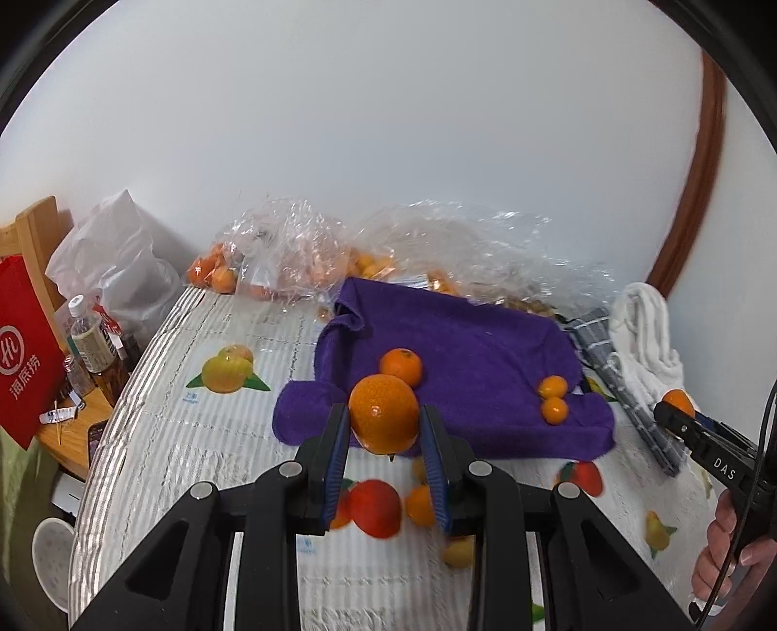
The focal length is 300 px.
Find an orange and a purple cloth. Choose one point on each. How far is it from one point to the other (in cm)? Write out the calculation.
Orange: at (381, 404), depth: about 11.7 cm
Purple cloth: at (486, 358), depth: about 36.6 cm
Gap across the image: about 13.3 cm
Depth gap = 36.6 - 11.7 = 24.9 cm
Straight-line distance = sqrt(gap across the image^2 + depth gap^2) = sqrt(13.3^2 + 24.9^2) = 28.2 cm
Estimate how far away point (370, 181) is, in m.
0.41
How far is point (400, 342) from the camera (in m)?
0.35
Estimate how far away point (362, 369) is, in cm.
31.0
